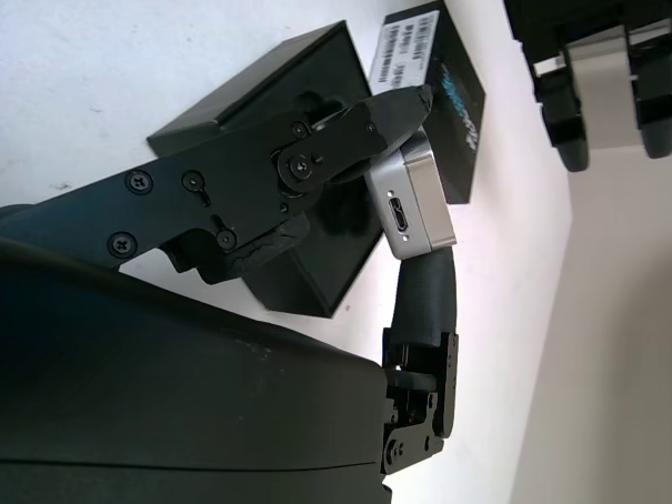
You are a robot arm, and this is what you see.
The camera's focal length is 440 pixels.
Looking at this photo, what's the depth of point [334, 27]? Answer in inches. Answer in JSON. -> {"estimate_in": 6.9}
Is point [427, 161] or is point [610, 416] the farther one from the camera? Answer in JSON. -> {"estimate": "point [610, 416]"}
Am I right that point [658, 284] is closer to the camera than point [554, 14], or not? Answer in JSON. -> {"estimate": false}
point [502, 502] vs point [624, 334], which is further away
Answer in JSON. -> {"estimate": "point [624, 334]"}
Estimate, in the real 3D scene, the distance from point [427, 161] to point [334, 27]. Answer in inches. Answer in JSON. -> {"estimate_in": 3.2}
